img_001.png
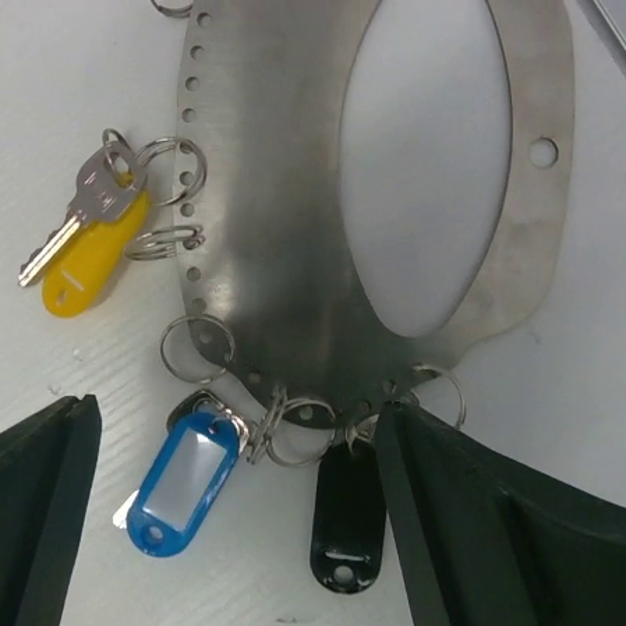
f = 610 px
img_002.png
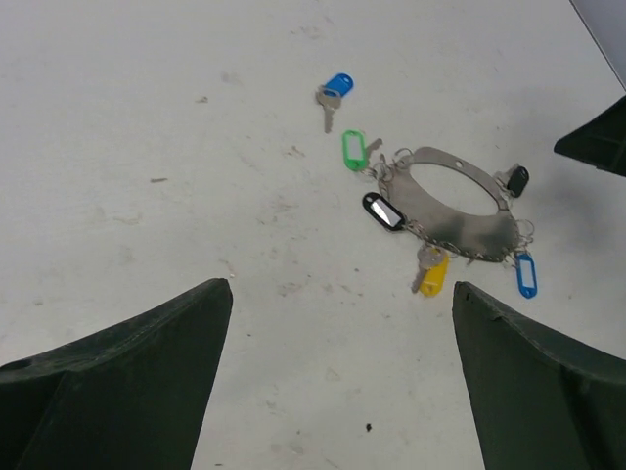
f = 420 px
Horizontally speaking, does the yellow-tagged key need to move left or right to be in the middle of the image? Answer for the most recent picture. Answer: Left
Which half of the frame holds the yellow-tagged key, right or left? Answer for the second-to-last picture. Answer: Left
